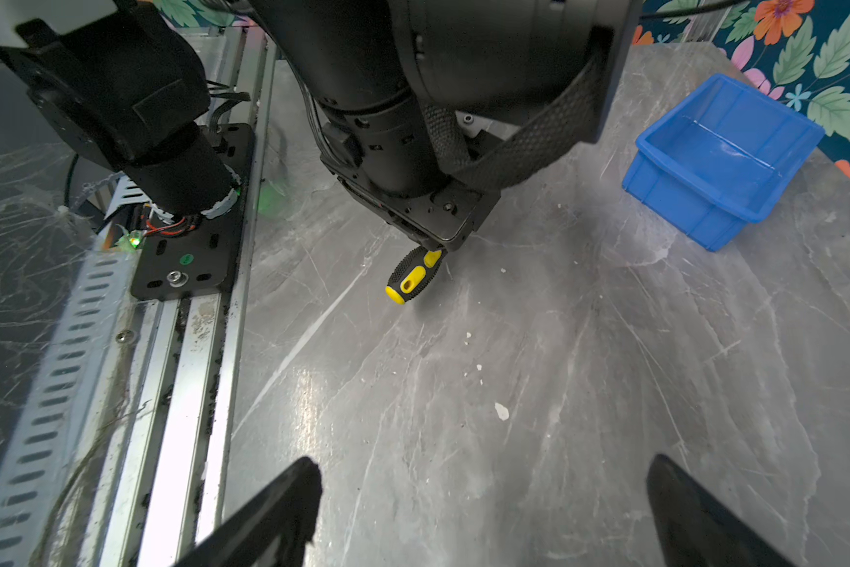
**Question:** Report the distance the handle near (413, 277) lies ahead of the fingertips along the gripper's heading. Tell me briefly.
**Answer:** The handle near (413, 277): 16.6cm.

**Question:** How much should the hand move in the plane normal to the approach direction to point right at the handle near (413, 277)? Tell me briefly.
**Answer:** It's 4.4cm left and 2.2cm down in the gripper's frame.

